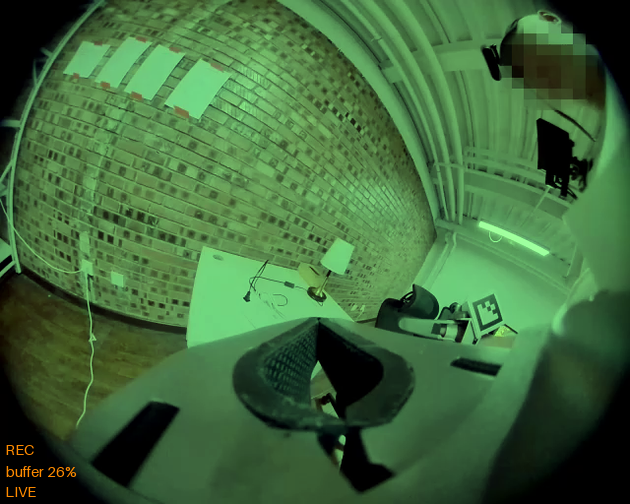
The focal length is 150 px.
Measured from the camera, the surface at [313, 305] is 77.0 centimetres away.
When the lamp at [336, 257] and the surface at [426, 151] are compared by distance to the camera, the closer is the lamp at [336, 257].
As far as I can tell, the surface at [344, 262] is 81.9 centimetres from the camera.
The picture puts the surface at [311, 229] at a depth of 106.9 centimetres.
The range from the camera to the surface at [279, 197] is 85.3 centimetres.
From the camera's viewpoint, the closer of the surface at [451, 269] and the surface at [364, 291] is the surface at [364, 291].
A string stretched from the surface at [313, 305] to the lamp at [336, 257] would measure 29.2 centimetres.
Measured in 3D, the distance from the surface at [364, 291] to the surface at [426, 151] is 228.8 centimetres.
